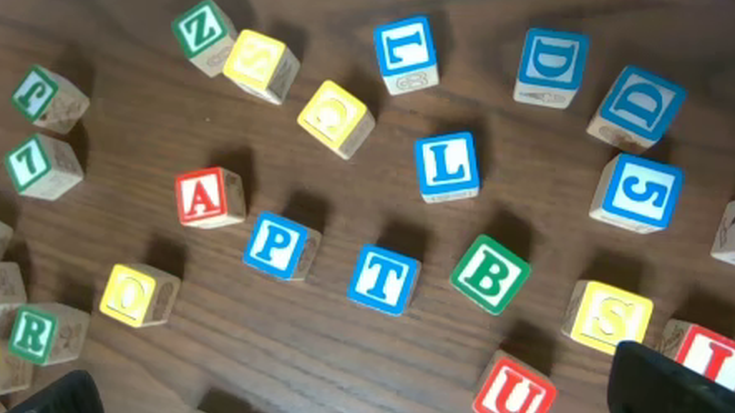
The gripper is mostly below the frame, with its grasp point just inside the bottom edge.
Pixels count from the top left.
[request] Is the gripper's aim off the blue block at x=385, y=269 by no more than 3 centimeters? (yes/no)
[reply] no
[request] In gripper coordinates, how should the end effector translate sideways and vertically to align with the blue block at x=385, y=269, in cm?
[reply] 2.3 centimeters right / 7.4 centimeters down
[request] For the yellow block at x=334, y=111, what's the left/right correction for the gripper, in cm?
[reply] 0.4 centimeters left
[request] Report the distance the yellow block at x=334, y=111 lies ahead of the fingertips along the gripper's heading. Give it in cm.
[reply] 22.0 centimeters
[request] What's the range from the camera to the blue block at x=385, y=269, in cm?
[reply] 27.9 centimeters
